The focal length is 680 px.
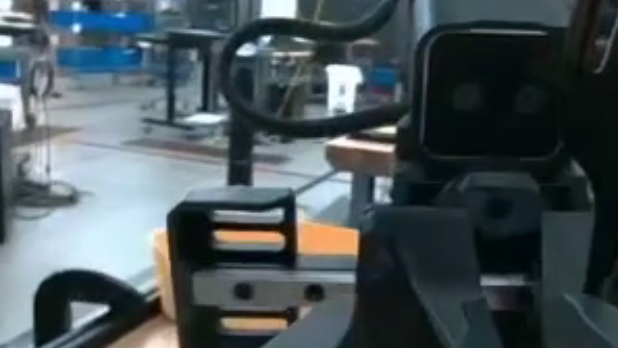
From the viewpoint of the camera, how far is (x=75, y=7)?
19.811ft

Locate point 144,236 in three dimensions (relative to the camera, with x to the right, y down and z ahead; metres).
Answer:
(-0.865, 0.342, 3.777)

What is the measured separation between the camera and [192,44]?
241.06 inches

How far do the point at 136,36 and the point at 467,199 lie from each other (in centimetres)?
618.5

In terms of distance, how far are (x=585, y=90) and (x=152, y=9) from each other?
20.626 feet

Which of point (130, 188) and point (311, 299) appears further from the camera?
point (130, 188)

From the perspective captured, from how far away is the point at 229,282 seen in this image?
0.198 metres

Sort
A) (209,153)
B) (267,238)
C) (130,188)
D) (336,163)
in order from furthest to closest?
(209,153) → (130,188) → (336,163) → (267,238)

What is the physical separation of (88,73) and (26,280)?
3.545 meters

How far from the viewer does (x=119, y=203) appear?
434.5cm

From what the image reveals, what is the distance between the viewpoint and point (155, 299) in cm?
66.8

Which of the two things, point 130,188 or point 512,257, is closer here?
point 512,257

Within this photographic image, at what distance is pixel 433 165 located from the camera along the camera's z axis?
0.668 feet

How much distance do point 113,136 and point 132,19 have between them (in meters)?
1.008

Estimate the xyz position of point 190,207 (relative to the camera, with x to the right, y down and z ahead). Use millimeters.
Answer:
(-32, 9, 193)

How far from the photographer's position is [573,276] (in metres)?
0.159

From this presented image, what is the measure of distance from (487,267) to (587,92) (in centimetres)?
7.5

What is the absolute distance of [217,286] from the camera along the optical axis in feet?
0.651

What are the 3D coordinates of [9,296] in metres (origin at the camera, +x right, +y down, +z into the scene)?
(-1.208, 0.507, 2.926)

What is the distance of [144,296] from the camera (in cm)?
65.6

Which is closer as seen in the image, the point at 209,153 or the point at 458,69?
the point at 458,69

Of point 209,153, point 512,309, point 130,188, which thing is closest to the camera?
point 512,309

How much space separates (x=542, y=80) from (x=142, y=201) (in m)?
4.347
